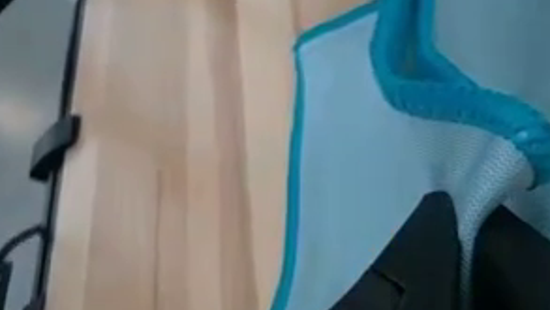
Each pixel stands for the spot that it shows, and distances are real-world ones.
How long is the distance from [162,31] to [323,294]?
10.02 inches

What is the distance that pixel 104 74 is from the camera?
1.583ft

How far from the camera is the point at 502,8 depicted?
229 millimetres

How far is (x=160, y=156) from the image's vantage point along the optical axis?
38.5 centimetres

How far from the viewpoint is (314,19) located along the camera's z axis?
32.2cm

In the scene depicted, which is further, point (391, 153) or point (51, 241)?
point (51, 241)

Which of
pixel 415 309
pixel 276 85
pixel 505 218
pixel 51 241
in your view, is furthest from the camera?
pixel 51 241

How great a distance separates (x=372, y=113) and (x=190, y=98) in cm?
14.8

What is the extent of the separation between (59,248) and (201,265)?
153 millimetres

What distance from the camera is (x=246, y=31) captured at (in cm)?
36.5

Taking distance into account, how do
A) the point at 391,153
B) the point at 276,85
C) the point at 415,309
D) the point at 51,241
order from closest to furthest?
1. the point at 415,309
2. the point at 391,153
3. the point at 276,85
4. the point at 51,241

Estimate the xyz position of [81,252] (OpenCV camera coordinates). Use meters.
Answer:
(-0.117, 0.060, 0.413)

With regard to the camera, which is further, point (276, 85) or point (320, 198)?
point (276, 85)

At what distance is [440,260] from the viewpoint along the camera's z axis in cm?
7.5

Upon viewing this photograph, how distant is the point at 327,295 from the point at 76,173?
0.26m

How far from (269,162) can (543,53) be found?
0.485ft

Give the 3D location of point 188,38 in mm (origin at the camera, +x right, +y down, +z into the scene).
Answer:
(-54, -76, 410)

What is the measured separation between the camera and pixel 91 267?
397 mm

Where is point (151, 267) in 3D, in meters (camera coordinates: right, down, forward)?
(-0.065, 0.061, 0.352)

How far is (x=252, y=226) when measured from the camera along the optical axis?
11.93 inches

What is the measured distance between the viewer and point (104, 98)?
46.7 centimetres

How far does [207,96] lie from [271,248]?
0.392 ft

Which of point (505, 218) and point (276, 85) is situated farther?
point (276, 85)
